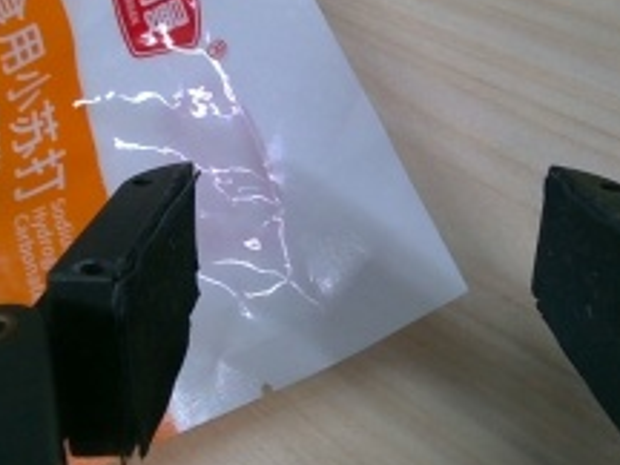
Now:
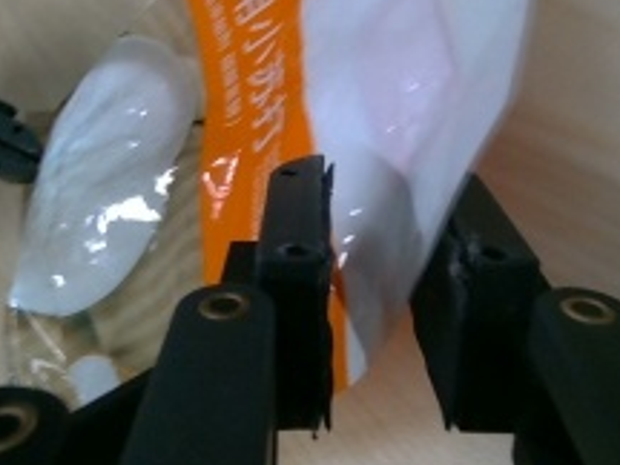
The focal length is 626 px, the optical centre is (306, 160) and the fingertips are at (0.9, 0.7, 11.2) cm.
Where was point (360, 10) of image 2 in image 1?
[152, 87]
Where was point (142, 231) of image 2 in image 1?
out of view
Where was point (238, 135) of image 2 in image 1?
out of view
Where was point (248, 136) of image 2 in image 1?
[9, 185]
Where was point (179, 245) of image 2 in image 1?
out of view
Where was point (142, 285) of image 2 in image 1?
out of view
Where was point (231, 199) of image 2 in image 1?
out of view
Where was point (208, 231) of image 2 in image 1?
out of view
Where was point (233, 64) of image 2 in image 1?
out of view
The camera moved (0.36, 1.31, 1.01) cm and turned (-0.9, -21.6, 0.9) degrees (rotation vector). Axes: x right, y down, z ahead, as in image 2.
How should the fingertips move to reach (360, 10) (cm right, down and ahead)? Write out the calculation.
Match in image 1: (152, 87)
Lens distortion: small
Without the rotation = (152, 87) rotated by (0.9, 21.6, -0.9) degrees = (390, 79)
Shift in y = 79 - 10 = 69 px
Pixels from centre = 79 - 160 = -81 px
Depth = (focal length · move down - pixels from centre · move ahead) / shift = (626 · 1.31 - (-81) · 1.01) / 69 = (820.06 - (-81.81)) / 69 = 901.87 / 69 = 13.1 cm
Right of the camera = (x - centre x) · depth / focal length = (360 - 306) · 13.1 / 626 = 1.1 cm
Down from the camera = (y - centre y) · depth / focal length = (10 - 160) · 13.1 / 626 = -3.1 cm
Offset = (right, down, depth) - fingertips = (1.1, -3.1, 13.1) - (0.9, 0.7, 11.2) = (0.2, -3.8, 1.9) cm
Is that point where the fingertips would close? no
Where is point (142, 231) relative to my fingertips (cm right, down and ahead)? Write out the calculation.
Match in image 1: out of view, so can't triangulate
Depth by eye ≈ 16.3 cm
Right of the camera = (x - centre x) · depth / focal length = (142 - 306) · 16.3 / 626 = -4.3 cm
Down from the camera = (y - centre y) · depth / focal length = (231 - 160) · 16.3 / 626 = 1.8 cm
Offset = (right, down, depth) - fingertips = (-4.3, 1.8, 16.3) - (0.9, 0.7, 11.2) = (-5.2, 1.1, 5.1) cm
Is that point where the fingertips would close? no
